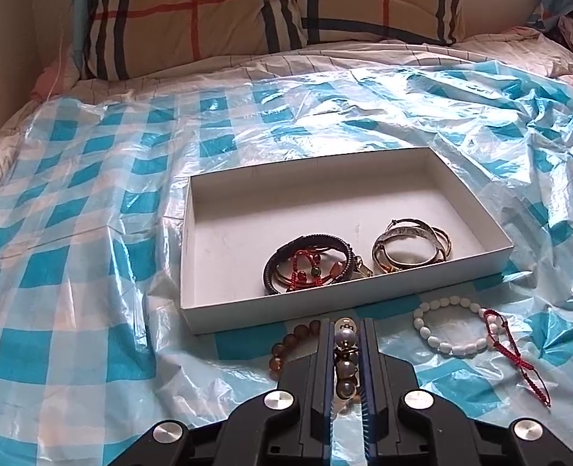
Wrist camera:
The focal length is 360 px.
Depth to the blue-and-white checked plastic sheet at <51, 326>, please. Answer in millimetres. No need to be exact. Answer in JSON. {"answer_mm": 269}
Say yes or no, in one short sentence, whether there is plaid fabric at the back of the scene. Yes, there is plaid fabric at the back.
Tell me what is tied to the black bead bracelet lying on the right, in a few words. The bracelet is white; red string.
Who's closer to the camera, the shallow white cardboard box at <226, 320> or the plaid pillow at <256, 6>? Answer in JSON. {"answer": "shallow white cardboard box"}
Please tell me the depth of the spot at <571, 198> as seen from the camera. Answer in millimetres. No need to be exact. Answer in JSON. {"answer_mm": 332}
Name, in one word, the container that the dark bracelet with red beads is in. Box
